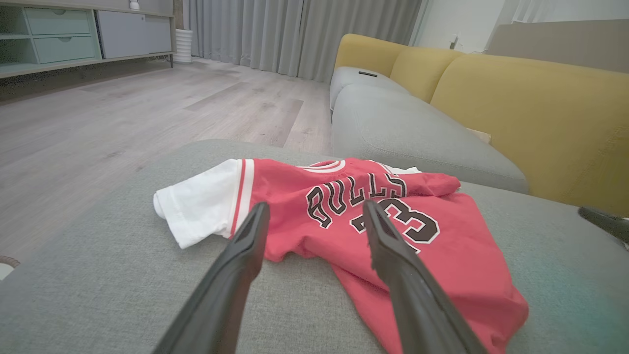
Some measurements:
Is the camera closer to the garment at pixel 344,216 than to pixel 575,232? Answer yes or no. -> yes
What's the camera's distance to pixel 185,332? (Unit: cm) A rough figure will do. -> 5 cm
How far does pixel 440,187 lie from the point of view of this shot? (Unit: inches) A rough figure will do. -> 13 in
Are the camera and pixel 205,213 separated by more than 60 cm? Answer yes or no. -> no
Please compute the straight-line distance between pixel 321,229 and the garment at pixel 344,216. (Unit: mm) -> 54 mm
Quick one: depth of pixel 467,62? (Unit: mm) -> 1278 mm
